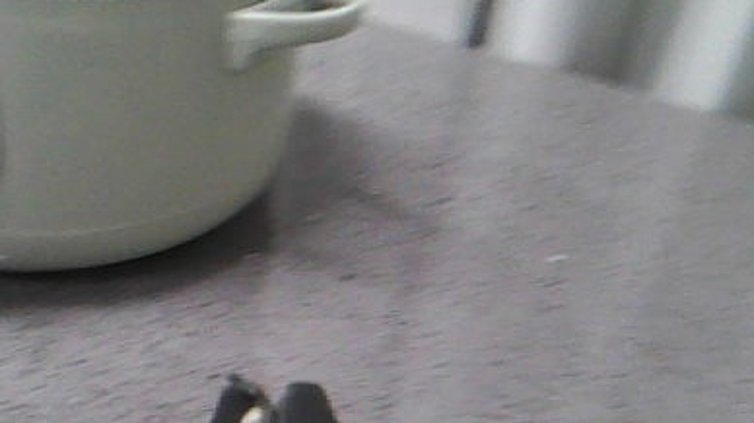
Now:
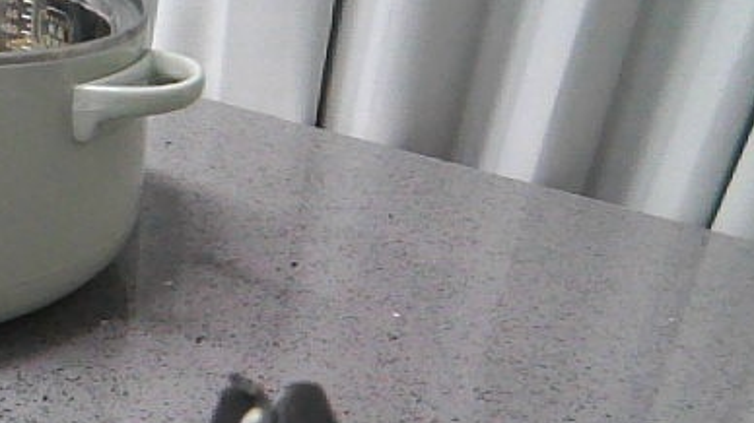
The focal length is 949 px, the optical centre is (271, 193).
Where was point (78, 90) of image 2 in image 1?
[233, 17]
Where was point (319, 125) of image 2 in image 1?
[478, 46]
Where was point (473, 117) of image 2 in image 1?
[650, 38]
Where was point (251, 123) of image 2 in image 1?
[404, 41]
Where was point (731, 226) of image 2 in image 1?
out of view
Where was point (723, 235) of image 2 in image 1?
out of view
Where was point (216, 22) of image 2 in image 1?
out of view
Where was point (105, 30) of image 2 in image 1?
out of view
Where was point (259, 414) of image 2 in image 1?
on the gripper
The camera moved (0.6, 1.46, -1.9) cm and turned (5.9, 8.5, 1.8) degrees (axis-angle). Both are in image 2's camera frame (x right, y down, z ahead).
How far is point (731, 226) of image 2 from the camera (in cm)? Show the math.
Same point in image 1: out of view, so can't triangulate
Estimated depth ≈ 67.7 cm
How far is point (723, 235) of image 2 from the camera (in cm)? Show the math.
Same point in image 1: out of view, so can't triangulate
Estimated depth ≈ 67.0 cm
